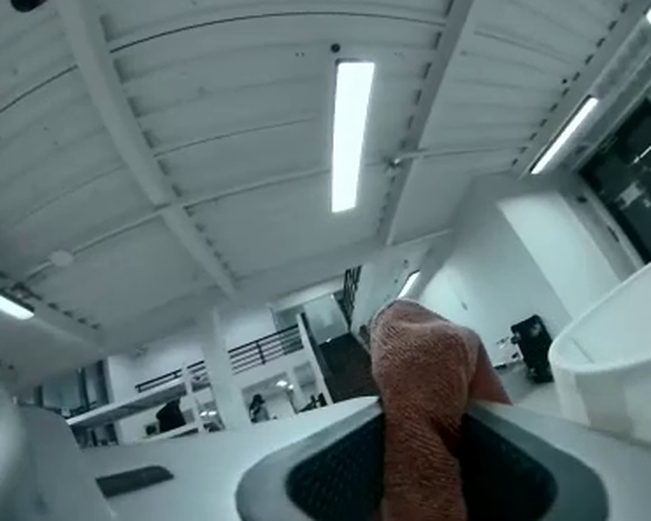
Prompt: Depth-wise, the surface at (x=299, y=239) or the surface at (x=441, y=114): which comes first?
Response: the surface at (x=441, y=114)

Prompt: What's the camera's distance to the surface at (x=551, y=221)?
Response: 2.66 m

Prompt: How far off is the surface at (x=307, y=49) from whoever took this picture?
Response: 1.44 m

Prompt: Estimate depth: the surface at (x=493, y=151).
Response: 2.66 m

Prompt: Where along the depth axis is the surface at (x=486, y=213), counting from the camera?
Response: 3.02 m

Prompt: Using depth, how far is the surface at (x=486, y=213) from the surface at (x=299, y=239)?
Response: 2.43 m

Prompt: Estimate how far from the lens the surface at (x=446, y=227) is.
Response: 3.84 m

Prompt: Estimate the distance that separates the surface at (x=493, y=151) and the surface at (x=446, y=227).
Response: 1.46 m

